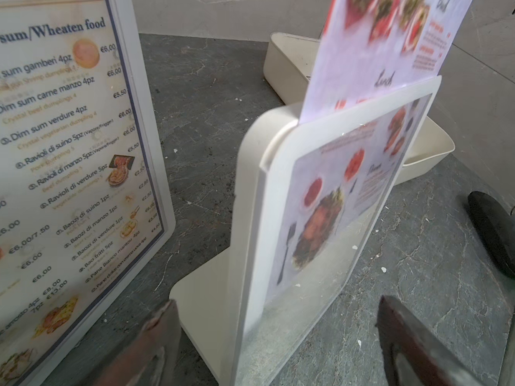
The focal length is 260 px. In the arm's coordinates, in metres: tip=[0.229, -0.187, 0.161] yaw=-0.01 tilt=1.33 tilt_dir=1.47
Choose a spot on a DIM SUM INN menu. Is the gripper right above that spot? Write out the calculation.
DIM SUM INN menu: at (36, 218)
Spot straight below the gripper: (255, 343)
Gap right in the image ≈ -0.116 m
Gap up in the image ≈ 0.047 m
Image right, in the arm's axes = (cos(yaw), sin(yaw)) = (cos(-0.01), sin(-0.01)) = (1.000, -0.010)
Image up, in the arm's axes = (-sin(yaw), cos(yaw)) = (0.010, 1.000)
Move = gap right · image right + gap up · image up = -0.116 · (1.000, -0.010) + 0.047 · (0.010, 1.000) = (-0.116, 0.048) m
Target = tip + move = (0.229, -0.187) + (-0.116, 0.048) = (0.113, -0.139) m
Length of the move = √((-0.116)² + 0.048²) = 0.126 m
Lined up (within 0.02 m)? 0.126 ≥ 0.02, so no
